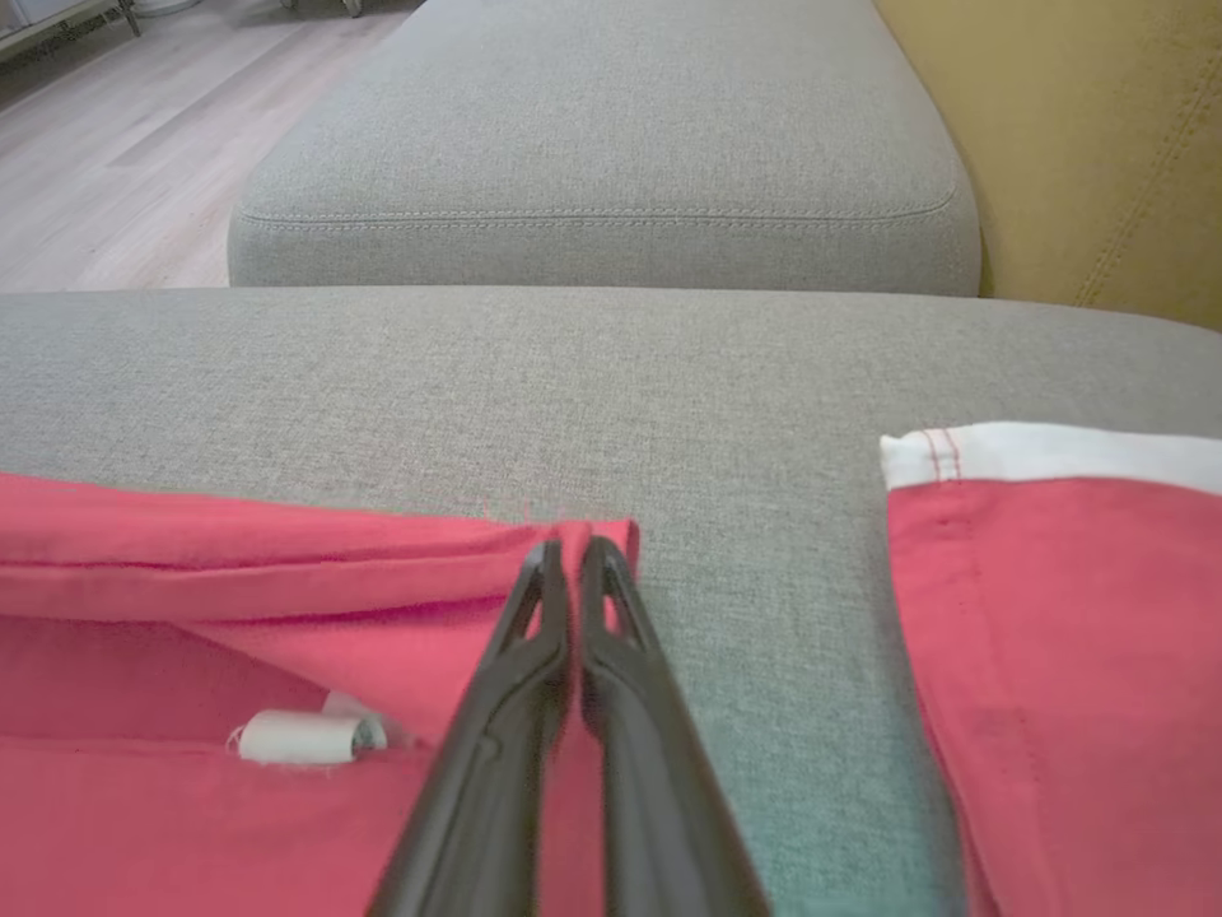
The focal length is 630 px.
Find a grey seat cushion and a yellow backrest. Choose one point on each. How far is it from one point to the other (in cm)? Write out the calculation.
Grey seat cushion: pixel (584, 142), depth ≈ 41.9 cm
Yellow backrest: pixel (1161, 122), depth ≈ 29.2 cm
Gap across the image ≈ 28.7 cm
Depth gap = 41.9 − 29.2 = 12.7 cm
Straight-line distance = √(gap across the image² + depth gap²) = √(28.7² + 12.7²) = 31.4 cm
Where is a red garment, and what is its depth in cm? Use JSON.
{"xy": [24, 634], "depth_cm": 15.9}
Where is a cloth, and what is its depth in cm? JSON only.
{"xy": [1139, 571], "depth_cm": 12.3}
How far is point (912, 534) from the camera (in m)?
0.15
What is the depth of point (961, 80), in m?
0.47
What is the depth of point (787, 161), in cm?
39.4
